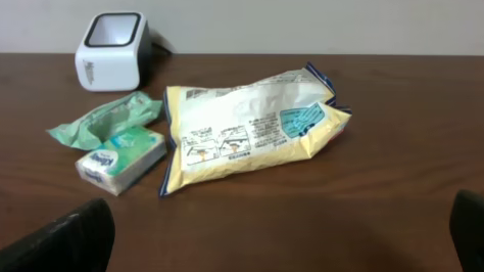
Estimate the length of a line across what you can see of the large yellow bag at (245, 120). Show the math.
True size ≈ 17.9 cm
Endpoints: (171, 140), (335, 97)
Size in pixels = √((335 − 171)² + (140 − 97)²) = 170 px
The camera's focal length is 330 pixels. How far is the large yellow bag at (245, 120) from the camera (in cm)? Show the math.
Depth = focal length × true size / size in pixels = 330 × 17.9 / 170 = 34.7 cm
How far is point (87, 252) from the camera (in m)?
0.080
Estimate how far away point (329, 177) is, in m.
0.336
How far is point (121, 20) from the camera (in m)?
0.511
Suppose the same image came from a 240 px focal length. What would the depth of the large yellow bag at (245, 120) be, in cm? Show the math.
Depth = focal length × true size / size in pixels = 240 × 17.9 / 170 = 25.3 cm
